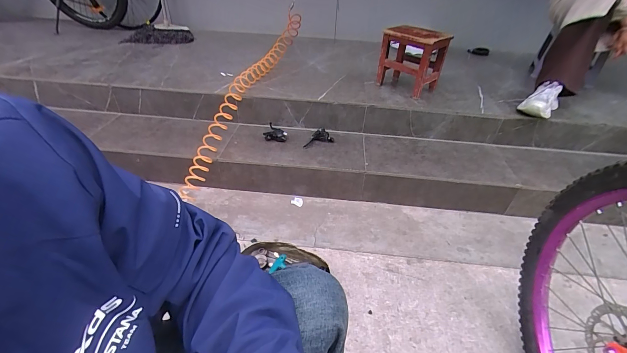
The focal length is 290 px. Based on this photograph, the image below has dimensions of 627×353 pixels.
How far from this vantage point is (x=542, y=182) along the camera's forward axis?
1064mm

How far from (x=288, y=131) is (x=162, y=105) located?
2.057 ft

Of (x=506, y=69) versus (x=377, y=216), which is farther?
(x=506, y=69)

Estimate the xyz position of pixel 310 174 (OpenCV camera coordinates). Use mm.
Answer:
(-12, -9, 1178)

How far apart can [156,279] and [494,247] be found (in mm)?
1099

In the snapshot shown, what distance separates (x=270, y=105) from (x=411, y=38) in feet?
2.17

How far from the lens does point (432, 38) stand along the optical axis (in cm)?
103.1

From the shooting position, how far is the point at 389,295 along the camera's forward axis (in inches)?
35.67

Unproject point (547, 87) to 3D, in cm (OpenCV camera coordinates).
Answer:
(85.0, -32.2, 107.0)

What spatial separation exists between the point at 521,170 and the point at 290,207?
903mm

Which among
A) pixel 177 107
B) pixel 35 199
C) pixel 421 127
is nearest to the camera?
pixel 35 199

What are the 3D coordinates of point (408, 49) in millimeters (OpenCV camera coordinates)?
(417, -559, 1299)

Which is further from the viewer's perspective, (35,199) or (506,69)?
(506,69)

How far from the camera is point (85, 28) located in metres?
2.06

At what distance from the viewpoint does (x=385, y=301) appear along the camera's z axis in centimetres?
89.1

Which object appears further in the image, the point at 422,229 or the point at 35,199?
the point at 422,229

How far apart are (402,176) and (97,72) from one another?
1.59m

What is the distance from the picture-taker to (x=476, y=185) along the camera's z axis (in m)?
1.07

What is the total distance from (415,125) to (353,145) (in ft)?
0.90

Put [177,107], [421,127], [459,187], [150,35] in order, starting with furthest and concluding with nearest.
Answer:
[150,35], [177,107], [421,127], [459,187]

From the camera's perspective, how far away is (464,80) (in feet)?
4.32

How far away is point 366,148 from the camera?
1.25 meters

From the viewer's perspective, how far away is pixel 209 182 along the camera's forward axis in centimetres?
126.6
